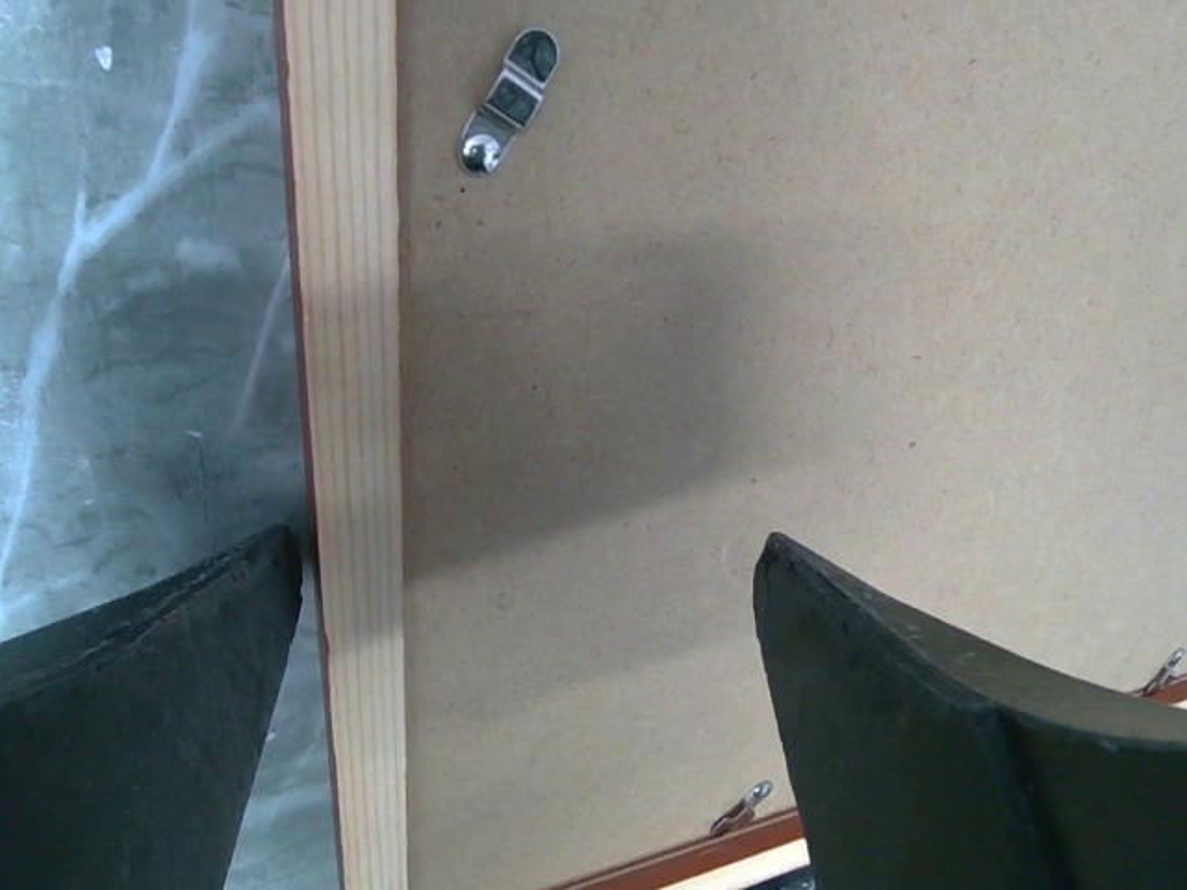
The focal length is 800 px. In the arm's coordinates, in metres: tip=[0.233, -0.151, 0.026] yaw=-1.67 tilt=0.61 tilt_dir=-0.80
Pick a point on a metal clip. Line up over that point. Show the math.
Metal clip: at (742, 811)
Going straight down, the gripper lands at: (494, 503)
Error right in the picture ≈ 0.078 m
Error up in the picture ≈ -0.124 m
Picture right, in the arm's axes = (cos(yaw), sin(yaw)) = (cos(-1.67), sin(-1.67)) = (-0.099, -0.995)
Picture up, in the arm's axes = (-sin(yaw), cos(yaw)) = (0.995, -0.099)
Move = error right · picture right + error up · picture up = 0.078 · (-0.099, -0.995) + (-0.124) · (0.995, -0.099) = (-0.131, -0.065) m
Goal = tip + move = (0.233, -0.151) + (-0.131, -0.065) = (0.102, -0.216) m
Distance to move = √((-0.131)² + (-0.065)²) = 0.146 m
Lined up already (within 0.02 m)? 0.146 ≥ 0.02, so no
